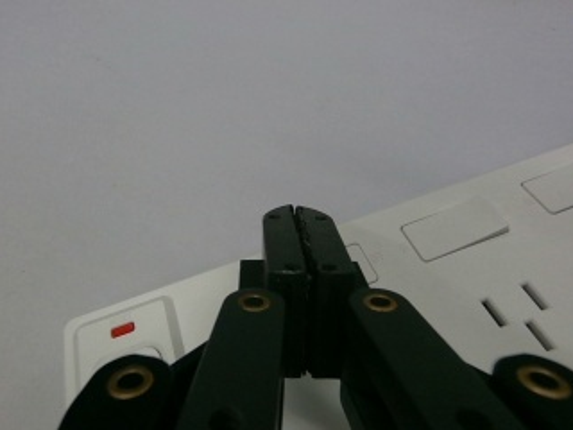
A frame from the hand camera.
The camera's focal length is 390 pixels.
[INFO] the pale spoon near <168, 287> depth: Not found.
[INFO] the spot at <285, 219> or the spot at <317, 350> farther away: The spot at <285, 219>.
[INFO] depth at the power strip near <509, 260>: 114 millimeters.
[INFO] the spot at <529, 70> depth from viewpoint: 205 millimeters.
